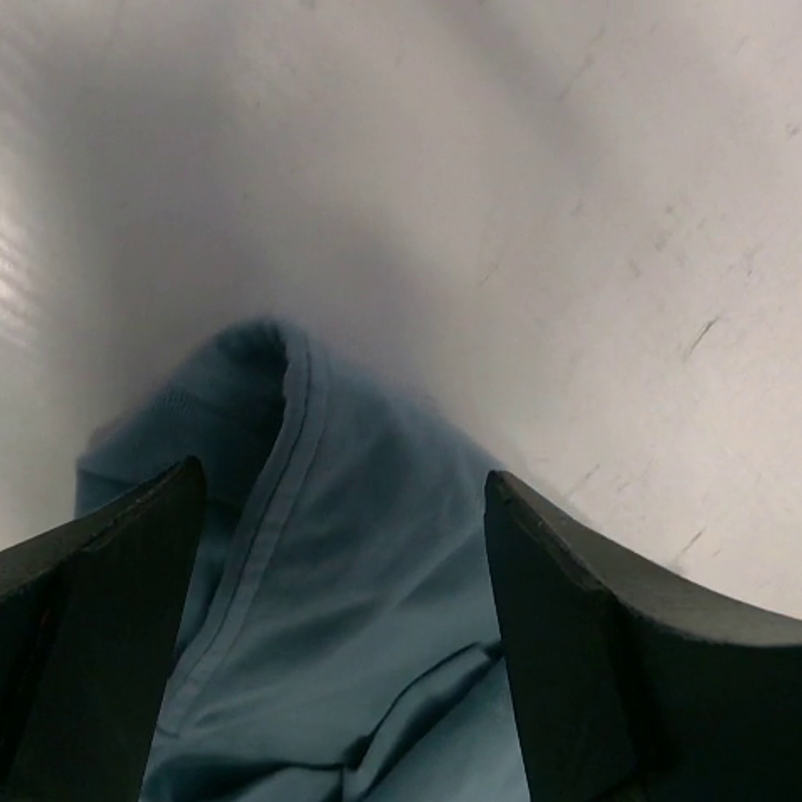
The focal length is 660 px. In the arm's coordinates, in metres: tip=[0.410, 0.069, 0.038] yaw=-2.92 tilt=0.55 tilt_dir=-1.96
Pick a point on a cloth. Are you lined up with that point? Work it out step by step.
Cloth: at (340, 676)
Where the gripper would land: (339, 475)
Offset right in the picture ~ 0.001 m
Offset up in the picture ~ -0.070 m
Picture right, in the arm's axes = (cos(yaw), sin(yaw)) = (cos(-2.92), sin(-2.92)) = (-0.976, -0.220)
Picture up, in the arm's axes = (-sin(yaw), cos(yaw)) = (0.220, -0.976)
Move = offset right * picture right + offset up * picture up = 0.001 * (-0.976, -0.220) + (-0.070) * (0.220, -0.976) = (-0.016, 0.068) m
Goal = tip + move = (0.410, 0.069) + (-0.016, 0.068) = (0.394, 0.137) m
Length of the move = sqrt((-0.016)**2 + 0.068**2) = 0.070 m
Lined up (within 0.02 m)? 0.070 >= 0.02, so no
